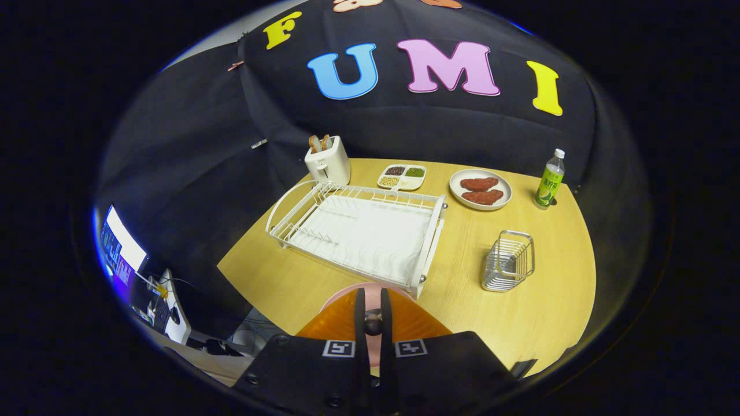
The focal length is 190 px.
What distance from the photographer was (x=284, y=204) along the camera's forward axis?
68.1 centimetres

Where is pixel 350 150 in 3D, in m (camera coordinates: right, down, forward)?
(-0.123, -0.374, 0.892)

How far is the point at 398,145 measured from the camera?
78.1 cm

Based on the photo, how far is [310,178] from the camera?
787 mm

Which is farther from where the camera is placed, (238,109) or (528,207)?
(238,109)

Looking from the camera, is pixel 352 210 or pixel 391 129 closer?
pixel 352 210

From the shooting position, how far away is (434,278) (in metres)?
0.36

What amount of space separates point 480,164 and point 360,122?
56.5 cm

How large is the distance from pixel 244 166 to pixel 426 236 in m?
1.00

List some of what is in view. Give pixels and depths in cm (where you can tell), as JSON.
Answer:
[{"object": "white dish rack", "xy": [430, 240]}, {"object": "white toaster", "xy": [328, 161], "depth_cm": 57.4}, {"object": "pink plate", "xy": [373, 314]}, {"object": "small divided dish", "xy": [402, 177], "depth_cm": 64.6}, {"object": "wire basket", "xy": [508, 260]}, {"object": "green bottle", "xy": [550, 181]}]

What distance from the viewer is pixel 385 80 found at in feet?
1.80

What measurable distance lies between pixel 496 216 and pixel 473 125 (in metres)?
0.43

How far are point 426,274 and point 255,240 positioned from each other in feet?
1.81

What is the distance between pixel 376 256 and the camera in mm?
423

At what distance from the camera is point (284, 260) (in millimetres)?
470

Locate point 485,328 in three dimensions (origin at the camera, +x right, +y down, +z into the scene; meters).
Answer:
(0.203, 0.238, 0.242)

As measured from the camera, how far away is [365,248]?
1.462 ft

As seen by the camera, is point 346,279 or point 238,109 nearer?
point 346,279
